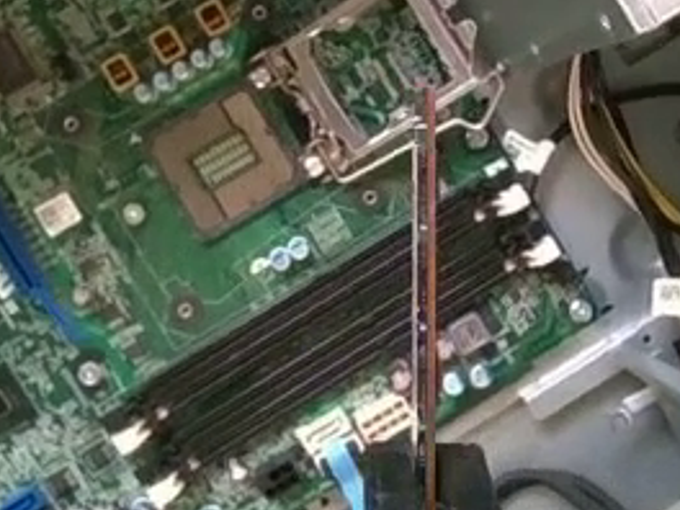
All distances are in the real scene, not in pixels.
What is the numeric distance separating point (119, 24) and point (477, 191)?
135mm

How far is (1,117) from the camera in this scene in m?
0.34

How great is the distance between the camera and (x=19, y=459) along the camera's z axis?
357 mm

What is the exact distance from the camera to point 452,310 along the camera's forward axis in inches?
14.07

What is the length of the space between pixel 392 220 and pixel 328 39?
67mm

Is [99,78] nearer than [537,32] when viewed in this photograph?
No

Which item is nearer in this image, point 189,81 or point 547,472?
point 189,81

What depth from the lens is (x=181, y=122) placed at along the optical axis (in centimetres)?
34.4

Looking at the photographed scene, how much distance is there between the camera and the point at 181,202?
351 millimetres

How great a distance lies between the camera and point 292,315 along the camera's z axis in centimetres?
35.2

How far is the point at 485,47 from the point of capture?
332 millimetres

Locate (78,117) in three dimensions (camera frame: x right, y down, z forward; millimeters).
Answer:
(-89, -47, 347)

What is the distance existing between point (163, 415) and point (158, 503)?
29 millimetres

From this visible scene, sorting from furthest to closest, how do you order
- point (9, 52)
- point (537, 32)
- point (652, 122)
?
point (652, 122) → point (9, 52) → point (537, 32)

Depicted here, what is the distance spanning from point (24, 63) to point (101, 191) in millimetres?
51

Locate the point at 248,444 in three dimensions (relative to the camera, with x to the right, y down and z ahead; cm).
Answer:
(-3.2, 6.5, 36.1)

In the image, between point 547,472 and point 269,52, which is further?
point 547,472

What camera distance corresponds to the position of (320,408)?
0.36 metres

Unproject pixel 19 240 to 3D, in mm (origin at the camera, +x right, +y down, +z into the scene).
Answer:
(-107, -5, 342)

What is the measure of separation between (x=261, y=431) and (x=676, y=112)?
0.19 metres

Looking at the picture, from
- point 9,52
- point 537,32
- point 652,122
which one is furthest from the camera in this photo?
point 652,122

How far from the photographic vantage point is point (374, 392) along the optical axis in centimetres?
35.8

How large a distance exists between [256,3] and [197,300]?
0.10m
